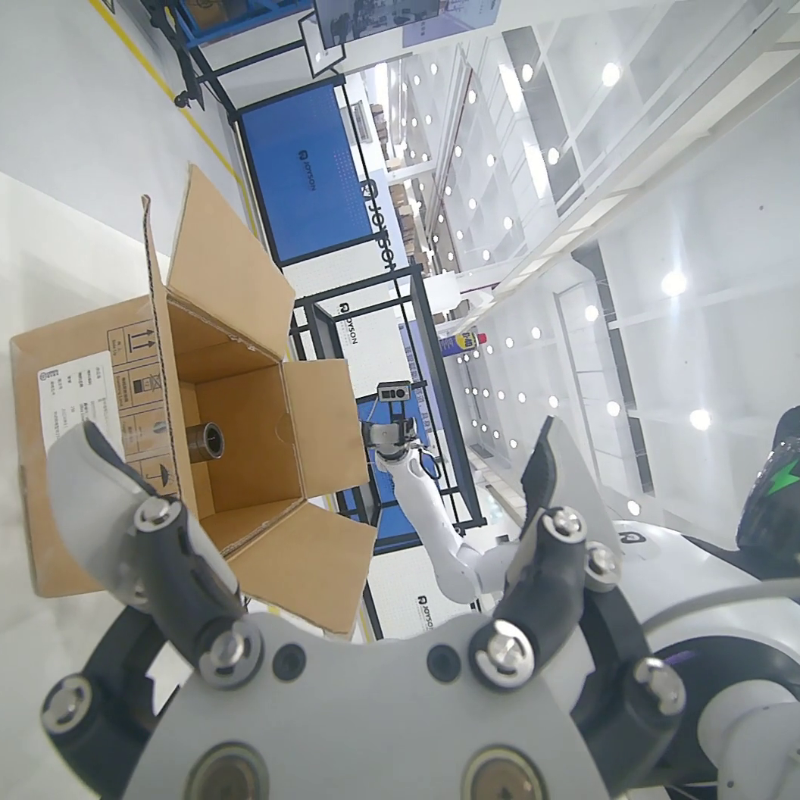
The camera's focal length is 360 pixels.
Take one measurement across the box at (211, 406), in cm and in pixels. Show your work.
Real size: about 48.2 cm
Edges: (18, 430), (352, 390)
Size in pixels = sqrt((352 - 18)^2 + (430 - 390)^2) = 336 px
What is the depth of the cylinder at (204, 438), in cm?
47.7
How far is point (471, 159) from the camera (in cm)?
526.4
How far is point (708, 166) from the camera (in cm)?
324.2
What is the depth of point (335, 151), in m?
3.267
